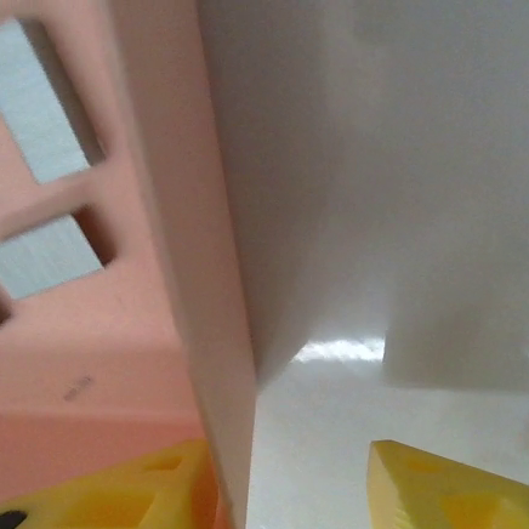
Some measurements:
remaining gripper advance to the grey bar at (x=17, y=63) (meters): 0.015
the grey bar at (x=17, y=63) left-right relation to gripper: left
